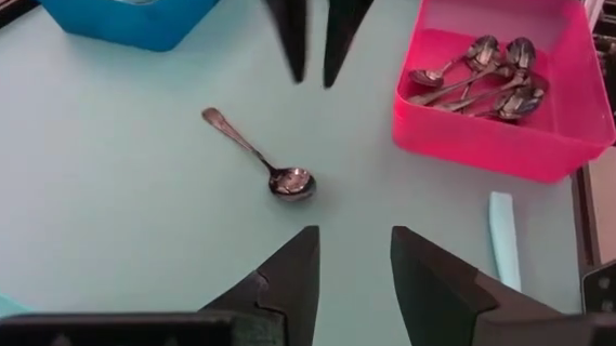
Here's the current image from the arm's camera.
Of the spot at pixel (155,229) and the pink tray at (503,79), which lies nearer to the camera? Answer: The spot at pixel (155,229)
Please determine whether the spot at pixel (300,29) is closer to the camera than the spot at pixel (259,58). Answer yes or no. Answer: Yes
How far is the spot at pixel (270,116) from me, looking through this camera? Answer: 38.7 cm
